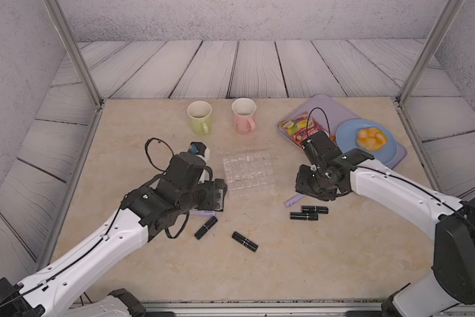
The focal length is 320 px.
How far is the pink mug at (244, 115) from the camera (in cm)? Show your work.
Real size ≈ 12.4 cm
Endpoints: (244, 96), (244, 134)
Apparent size = 134 - 96 = 38 px
Depth = focal length * real size / apparent size = 320 * 12.4 / 38 = 104.4 cm
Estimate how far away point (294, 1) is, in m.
0.975
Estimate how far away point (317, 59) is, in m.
1.131
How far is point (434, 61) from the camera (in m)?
1.089
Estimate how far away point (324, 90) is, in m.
1.246
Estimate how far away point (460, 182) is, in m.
0.959
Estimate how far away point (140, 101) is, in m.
1.250
